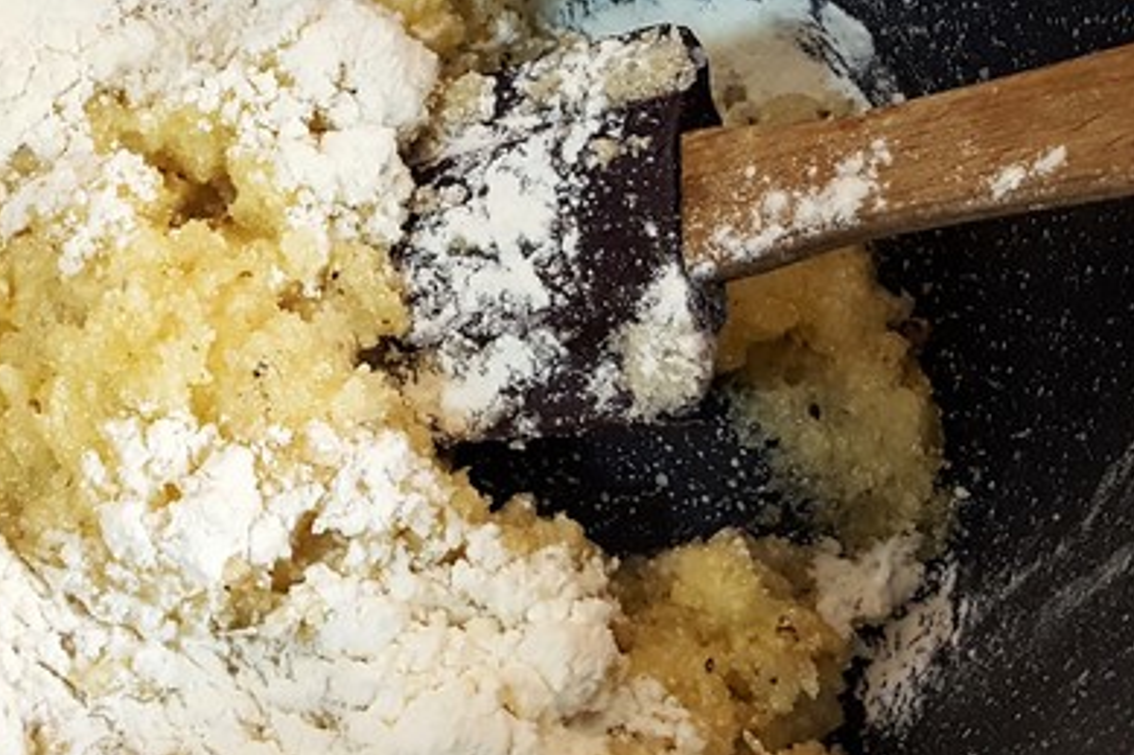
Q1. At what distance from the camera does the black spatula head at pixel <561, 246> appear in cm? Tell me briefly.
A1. Around 41.7 cm.

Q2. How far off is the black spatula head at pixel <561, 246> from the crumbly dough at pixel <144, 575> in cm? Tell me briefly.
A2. Around 7.5 cm.

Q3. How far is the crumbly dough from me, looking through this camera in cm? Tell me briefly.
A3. 42.1 cm or so.

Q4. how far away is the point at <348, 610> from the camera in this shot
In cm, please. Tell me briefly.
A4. About 41.9 cm.

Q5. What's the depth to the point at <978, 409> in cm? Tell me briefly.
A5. It's roughly 44.0 cm from the lens.

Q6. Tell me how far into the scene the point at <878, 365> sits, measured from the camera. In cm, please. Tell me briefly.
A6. The depth is 44.1 cm.

